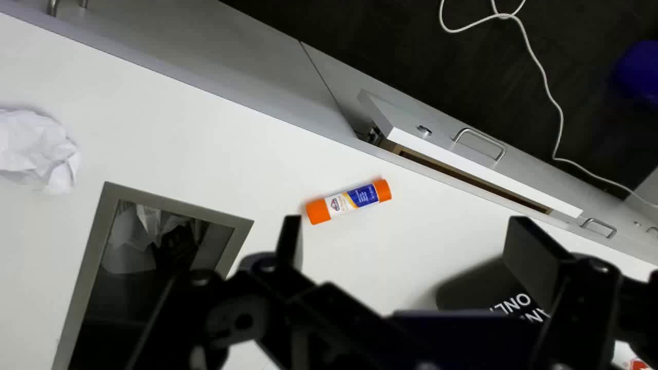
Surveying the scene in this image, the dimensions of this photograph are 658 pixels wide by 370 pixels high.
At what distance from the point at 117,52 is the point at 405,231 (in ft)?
1.354

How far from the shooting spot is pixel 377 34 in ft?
4.290

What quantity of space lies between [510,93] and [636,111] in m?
0.711

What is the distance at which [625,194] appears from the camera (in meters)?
2.027

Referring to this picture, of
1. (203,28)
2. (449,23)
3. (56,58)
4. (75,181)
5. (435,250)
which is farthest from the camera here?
(449,23)

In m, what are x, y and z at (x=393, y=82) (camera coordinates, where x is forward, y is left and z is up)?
(1.420, -0.230, 0.390)

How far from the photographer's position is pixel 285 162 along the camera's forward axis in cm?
44.8

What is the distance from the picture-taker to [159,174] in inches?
16.74

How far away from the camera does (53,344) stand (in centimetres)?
54.1

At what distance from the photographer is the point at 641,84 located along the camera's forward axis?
1.561 meters

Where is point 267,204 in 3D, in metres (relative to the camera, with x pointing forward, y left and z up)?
(0.477, 0.082, -0.022)

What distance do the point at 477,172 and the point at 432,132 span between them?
3.61 inches

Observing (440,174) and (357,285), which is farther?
(357,285)

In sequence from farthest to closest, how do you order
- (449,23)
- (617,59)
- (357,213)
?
(617,59)
(449,23)
(357,213)

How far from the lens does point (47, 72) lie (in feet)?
1.140

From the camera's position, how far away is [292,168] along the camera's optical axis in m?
0.454

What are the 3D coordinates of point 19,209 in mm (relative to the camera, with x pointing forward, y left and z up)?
(417, 346, -25)

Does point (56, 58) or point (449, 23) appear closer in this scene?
point (56, 58)

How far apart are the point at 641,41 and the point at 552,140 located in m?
0.501

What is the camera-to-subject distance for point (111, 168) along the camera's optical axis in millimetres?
410

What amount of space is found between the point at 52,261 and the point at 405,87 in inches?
49.18

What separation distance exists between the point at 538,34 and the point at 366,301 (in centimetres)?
135.3

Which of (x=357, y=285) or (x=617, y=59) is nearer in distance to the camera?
(x=357, y=285)
